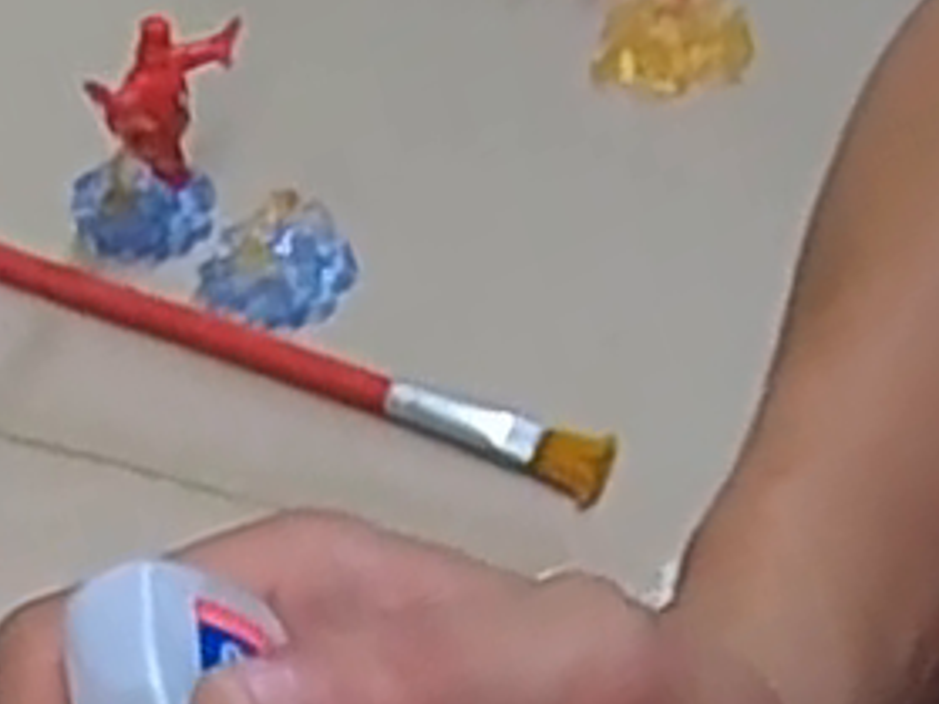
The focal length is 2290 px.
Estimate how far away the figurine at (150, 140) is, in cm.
50.3
